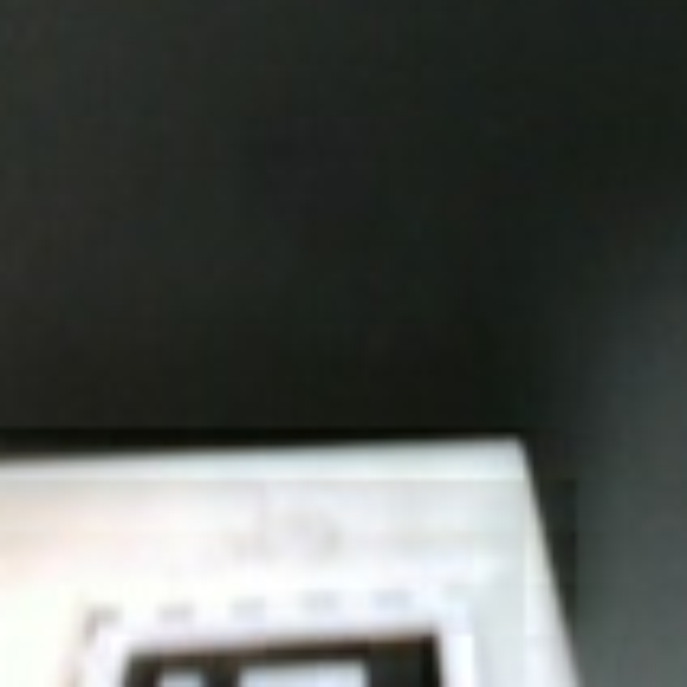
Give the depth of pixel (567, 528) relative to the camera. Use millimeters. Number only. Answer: 95
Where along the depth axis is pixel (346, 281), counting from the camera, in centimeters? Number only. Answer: 9.1
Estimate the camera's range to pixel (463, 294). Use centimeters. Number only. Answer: 9.1
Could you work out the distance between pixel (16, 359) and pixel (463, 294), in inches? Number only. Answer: 1.6
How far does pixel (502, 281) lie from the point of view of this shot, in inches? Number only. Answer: 3.6
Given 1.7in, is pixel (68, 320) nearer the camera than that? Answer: No
